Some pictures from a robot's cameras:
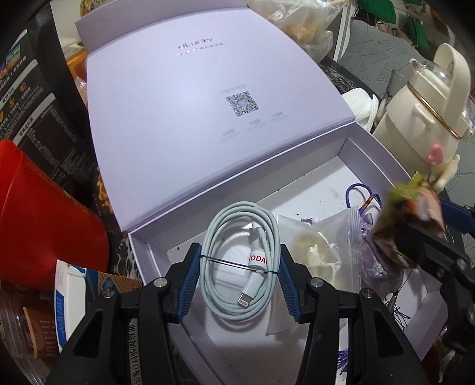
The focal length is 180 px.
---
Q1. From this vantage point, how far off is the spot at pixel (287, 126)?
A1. 4.8 in.

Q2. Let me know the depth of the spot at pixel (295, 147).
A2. 4.9 in.

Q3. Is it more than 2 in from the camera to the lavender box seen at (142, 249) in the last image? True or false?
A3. True.

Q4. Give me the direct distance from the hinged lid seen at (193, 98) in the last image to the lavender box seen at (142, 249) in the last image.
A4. 4.3 in.

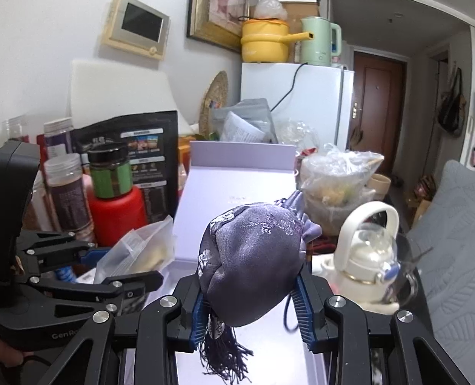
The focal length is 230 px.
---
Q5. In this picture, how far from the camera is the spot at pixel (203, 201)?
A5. 16.9 in.

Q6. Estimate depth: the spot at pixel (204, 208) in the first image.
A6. 4.9 in.

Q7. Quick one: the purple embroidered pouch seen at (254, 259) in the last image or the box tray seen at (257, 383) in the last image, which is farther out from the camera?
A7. The box tray.

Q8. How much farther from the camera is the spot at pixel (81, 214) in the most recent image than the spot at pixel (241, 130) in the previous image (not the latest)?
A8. 6.5 in.

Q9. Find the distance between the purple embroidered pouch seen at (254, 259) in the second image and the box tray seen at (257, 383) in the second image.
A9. 9.5 in.

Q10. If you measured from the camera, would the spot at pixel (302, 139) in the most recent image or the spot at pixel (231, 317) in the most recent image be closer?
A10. The spot at pixel (231, 317) in the most recent image.

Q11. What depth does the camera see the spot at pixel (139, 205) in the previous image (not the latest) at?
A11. 3.9 in.

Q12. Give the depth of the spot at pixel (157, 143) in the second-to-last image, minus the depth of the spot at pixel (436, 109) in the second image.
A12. -70.8 in.

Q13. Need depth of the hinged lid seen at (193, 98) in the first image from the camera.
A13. 4.4 in.

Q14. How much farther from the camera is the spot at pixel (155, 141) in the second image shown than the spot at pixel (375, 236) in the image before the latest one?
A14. 12.8 in.

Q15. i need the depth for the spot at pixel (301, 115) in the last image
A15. 37.2 in.

